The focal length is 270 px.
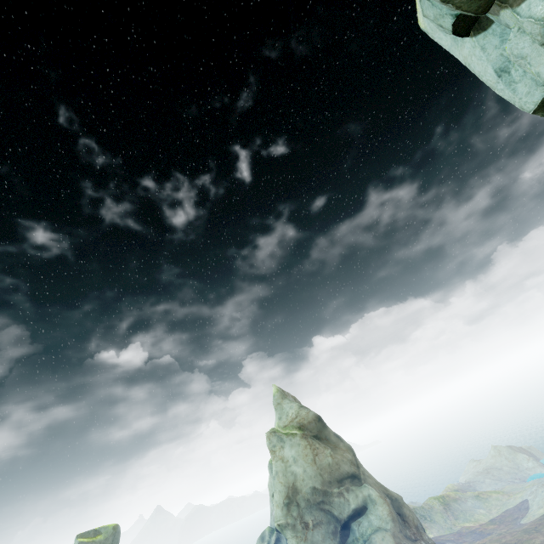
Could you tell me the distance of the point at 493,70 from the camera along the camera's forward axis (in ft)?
21.5

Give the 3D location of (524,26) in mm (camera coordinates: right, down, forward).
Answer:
(4647, -4522, 5016)

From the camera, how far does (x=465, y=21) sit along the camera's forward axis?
6.34m

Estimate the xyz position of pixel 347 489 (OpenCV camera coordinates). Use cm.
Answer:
(954, 2755, 3450)

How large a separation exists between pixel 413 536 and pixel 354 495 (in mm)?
6760

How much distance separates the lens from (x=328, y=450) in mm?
37594

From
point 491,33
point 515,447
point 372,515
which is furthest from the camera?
point 515,447

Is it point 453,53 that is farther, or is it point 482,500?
point 482,500

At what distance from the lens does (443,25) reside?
21.6 ft

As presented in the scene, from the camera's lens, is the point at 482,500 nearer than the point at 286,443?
No

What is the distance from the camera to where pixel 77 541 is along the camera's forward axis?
1745 inches

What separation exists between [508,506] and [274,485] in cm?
4705

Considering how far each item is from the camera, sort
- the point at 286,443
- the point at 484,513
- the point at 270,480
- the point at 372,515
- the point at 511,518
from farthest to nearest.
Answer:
the point at 484,513
the point at 511,518
the point at 270,480
the point at 286,443
the point at 372,515

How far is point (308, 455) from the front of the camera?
37156mm

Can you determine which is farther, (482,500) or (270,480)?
(482,500)

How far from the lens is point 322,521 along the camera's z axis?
33000 mm

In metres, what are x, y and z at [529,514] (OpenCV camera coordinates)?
(41.39, 39.06, 43.78)

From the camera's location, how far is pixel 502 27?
602 cm

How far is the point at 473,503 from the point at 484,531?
36.2ft

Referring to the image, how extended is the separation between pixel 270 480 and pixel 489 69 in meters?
52.6

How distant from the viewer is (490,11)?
5.65 metres

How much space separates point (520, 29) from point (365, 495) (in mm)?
43379

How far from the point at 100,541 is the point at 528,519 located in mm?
68609
